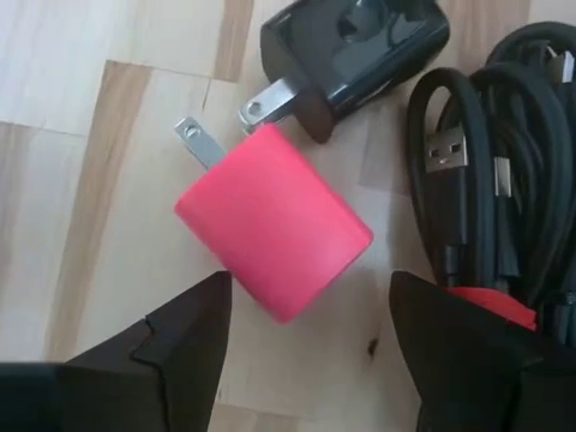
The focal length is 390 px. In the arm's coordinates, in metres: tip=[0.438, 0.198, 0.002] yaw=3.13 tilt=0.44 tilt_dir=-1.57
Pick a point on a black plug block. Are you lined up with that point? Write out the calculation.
Black plug block: at (353, 48)
Spot straight below the gripper: (313, 284)
Gap right in the picture ≈ 0.008 m
Gap up in the picture ≈ 0.058 m
Picture right, in the arm's axes = (cos(yaw), sin(yaw)) = (cos(3.13), sin(3.13)) = (-1.000, 0.012)
Picture up, in the arm's axes = (-sin(yaw), cos(yaw)) = (-0.012, -1.000)
Move = gap right × picture right + gap up × picture up = 0.008 × (-1.000, 0.012) + 0.058 × (-0.012, -1.000) = (-0.009, -0.058) m
Target = tip + move = (0.438, 0.198) + (-0.009, -0.058) = (0.429, 0.140) m
Length of the move = √((-0.009)² + (-0.058)²) = 0.059 m
Lined up (within 0.02 m)? 0.059 ≥ 0.02, so no
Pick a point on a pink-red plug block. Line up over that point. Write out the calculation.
Pink-red plug block: at (275, 222)
Spot straight below the gripper: (313, 284)
Gap right in the picture ≈ -0.010 m
Gap up in the picture ≈ 0.016 m
Picture right, in the arm's axes = (cos(yaw), sin(yaw)) = (cos(3.13), sin(3.13)) = (-1.000, 0.012)
Picture up, in the arm's axes = (-sin(yaw), cos(yaw)) = (-0.012, -1.000)
Move = gap right × picture right + gap up × picture up = -0.010 × (-1.000, 0.012) + 0.016 × (-0.012, -1.000) = (0.010, -0.016) m
Target = tip + move = (0.438, 0.198) + (0.010, -0.016) = (0.448, 0.182) m
Length of the move = √(0.010² + (-0.016)²) = 0.019 m
Lined up already (within 0.02 m)? 0.019 < 0.02, so yes
